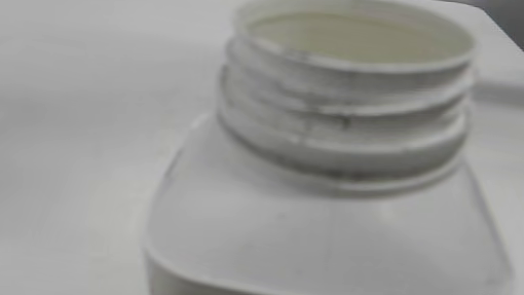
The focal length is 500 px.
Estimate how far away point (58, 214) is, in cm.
22.4
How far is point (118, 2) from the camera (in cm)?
48.7
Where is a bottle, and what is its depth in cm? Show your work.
Location: (277, 208)
Edges: (146, 234), (496, 234)
Size in pixels = 496 - 146 = 350 px
Real size ≈ 16.5 cm
Distance = focal length · real size / size in pixels = 500 · 16.5 / 350 = 23.6 cm
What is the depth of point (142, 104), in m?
0.320
